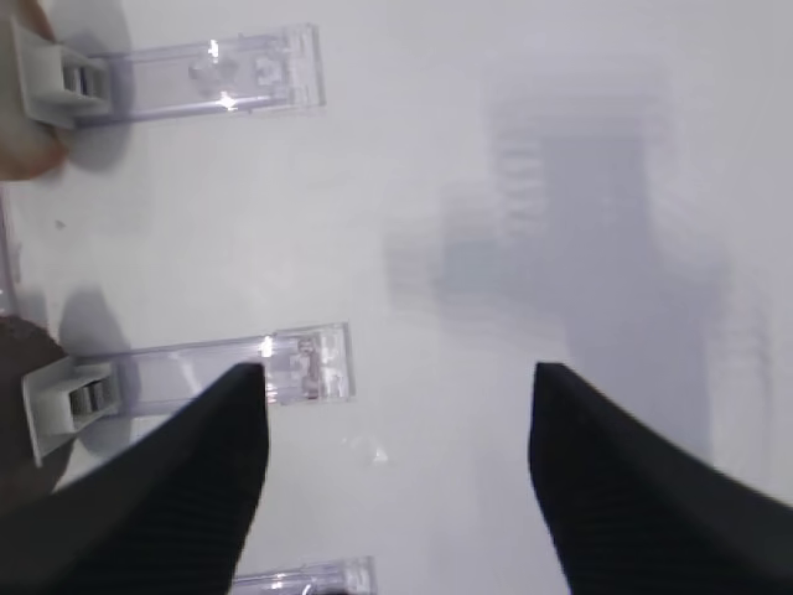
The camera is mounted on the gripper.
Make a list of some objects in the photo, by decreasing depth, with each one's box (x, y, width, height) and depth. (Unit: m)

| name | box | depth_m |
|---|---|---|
| white plastic clip | [22, 357, 99, 109] | 0.271 |
| white plastic clip | [11, 19, 101, 110] | 0.255 |

